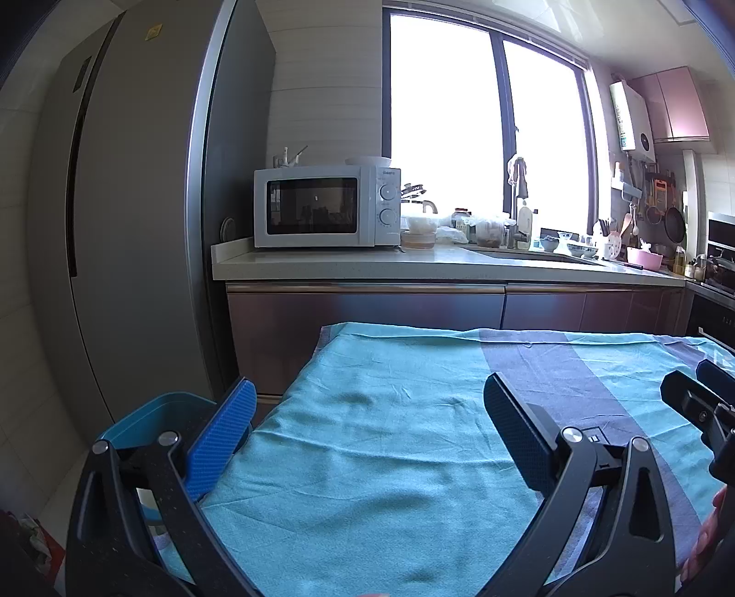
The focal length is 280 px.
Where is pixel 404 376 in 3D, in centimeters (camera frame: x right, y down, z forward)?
(4.0, 9.5, 32.8)

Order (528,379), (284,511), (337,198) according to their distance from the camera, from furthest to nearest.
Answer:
(337,198) → (528,379) → (284,511)

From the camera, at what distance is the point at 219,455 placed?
0.239ft

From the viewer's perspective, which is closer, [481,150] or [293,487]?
[293,487]

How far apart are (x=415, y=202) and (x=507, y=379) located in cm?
93.8

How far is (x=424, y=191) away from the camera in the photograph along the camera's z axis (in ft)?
3.704

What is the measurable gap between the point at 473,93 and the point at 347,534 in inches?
65.94

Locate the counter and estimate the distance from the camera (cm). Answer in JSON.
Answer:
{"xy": [414, 266], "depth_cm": 65.3}

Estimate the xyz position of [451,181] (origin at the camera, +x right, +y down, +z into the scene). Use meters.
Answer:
(0.391, -0.560, 1.249)

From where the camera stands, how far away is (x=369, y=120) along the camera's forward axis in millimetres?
1049

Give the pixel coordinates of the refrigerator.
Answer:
(123, 229)

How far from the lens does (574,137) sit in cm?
122.3

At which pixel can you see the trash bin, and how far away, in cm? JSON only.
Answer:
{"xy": [151, 413], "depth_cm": 28.6}

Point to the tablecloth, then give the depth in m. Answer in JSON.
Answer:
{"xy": [389, 460], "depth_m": 0.198}

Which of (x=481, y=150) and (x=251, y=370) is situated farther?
(x=481, y=150)

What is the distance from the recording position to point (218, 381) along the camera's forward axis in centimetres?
64.3

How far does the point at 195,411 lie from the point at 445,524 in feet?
1.142

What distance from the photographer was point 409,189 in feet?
3.620

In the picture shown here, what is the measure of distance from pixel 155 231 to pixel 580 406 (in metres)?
0.807

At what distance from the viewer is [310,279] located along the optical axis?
2.107 ft

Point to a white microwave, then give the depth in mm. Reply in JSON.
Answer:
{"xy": [326, 206], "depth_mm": 790}

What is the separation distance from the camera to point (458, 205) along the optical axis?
127.9 cm
